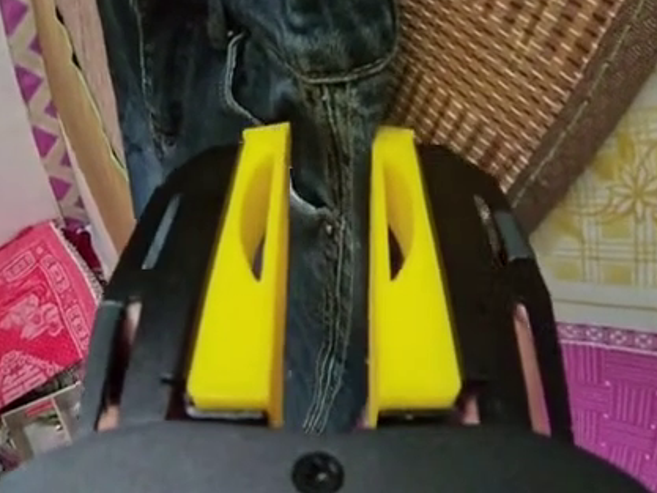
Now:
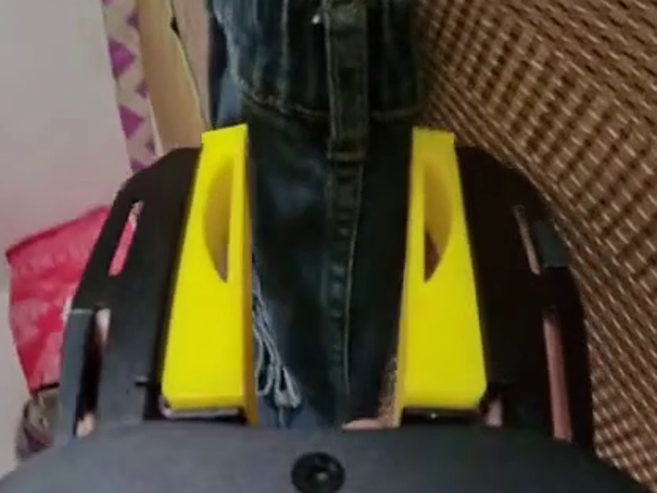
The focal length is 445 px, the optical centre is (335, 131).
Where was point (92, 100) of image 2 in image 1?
[6, 126]
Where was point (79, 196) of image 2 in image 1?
[5, 220]
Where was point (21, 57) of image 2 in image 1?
out of view
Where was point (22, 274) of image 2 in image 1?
out of view
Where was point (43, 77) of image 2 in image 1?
out of view
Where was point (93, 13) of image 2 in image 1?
out of view
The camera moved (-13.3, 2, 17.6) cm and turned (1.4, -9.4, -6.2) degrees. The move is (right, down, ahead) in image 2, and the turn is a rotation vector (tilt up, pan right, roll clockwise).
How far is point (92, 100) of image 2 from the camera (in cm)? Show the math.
In image 1: (6, 126)
Lens distortion: too large to triangulate
Depth by eye ~ 203.0 cm
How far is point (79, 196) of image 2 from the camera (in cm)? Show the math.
In image 1: (5, 220)
Lens distortion: too large to triangulate
Depth by eye ~ 240.6 cm
